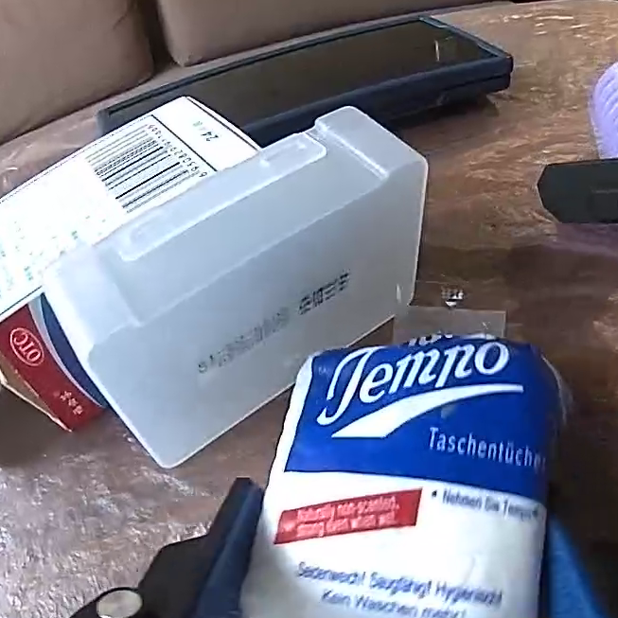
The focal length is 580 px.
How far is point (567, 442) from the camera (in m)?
0.133
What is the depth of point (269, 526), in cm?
10.1
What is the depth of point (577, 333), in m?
0.151
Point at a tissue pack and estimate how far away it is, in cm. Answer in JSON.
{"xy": [411, 497], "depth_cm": 9.6}
